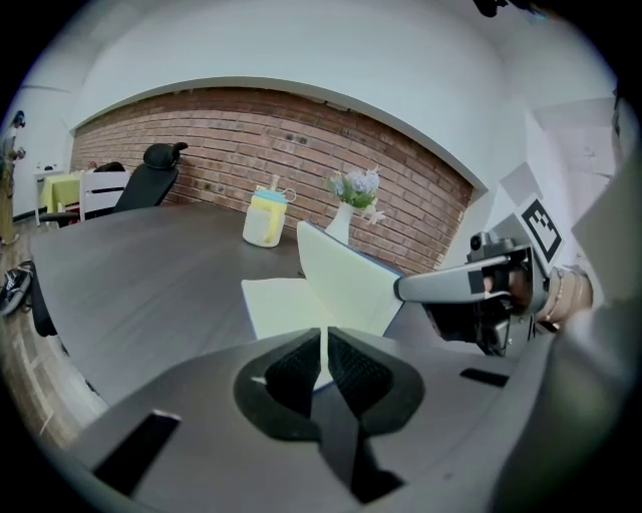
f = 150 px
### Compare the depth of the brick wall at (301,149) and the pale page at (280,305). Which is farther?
brick wall

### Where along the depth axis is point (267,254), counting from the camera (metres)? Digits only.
0.408

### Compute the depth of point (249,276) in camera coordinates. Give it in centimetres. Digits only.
29.0

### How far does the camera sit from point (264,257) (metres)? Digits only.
0.391

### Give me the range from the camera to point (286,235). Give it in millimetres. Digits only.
634

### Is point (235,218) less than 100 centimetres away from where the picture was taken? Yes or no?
Yes.

